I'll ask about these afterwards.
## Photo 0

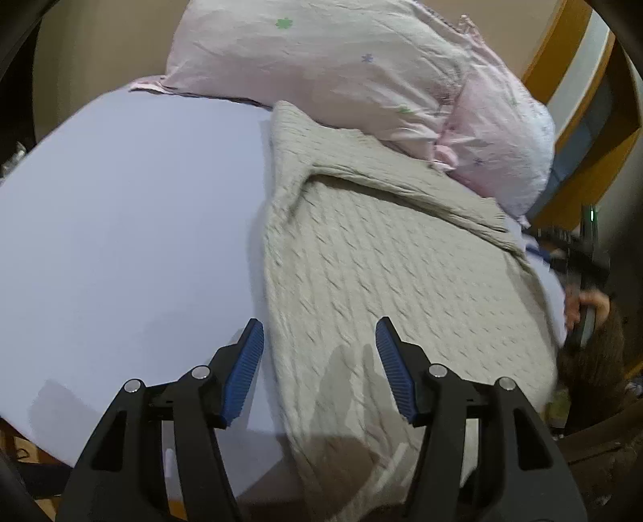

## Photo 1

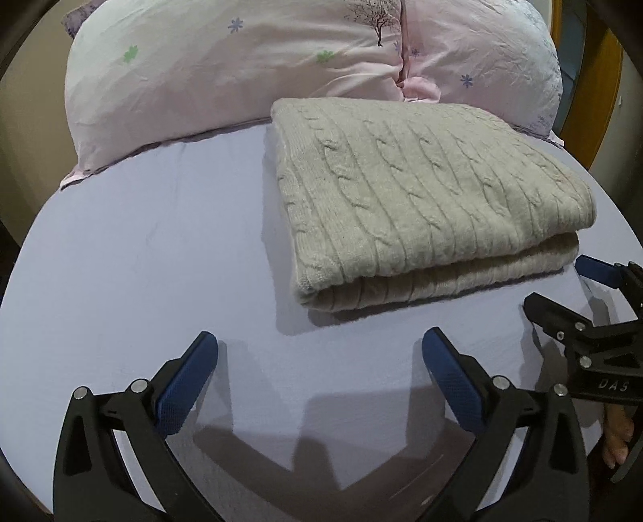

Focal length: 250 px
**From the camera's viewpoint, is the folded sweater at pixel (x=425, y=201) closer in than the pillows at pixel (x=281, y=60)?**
yes

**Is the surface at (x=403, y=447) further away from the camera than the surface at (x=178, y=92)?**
no

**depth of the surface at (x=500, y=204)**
10.9 centimeters

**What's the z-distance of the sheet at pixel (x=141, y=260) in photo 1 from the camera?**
13.6 centimeters

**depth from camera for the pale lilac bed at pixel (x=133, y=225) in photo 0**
12.1 centimeters

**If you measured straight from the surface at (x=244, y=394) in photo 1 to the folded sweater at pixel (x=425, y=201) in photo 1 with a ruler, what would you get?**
11.9 centimeters

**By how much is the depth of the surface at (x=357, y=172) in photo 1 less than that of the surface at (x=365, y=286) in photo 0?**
5.2 centimeters

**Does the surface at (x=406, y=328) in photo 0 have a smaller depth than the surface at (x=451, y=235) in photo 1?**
no

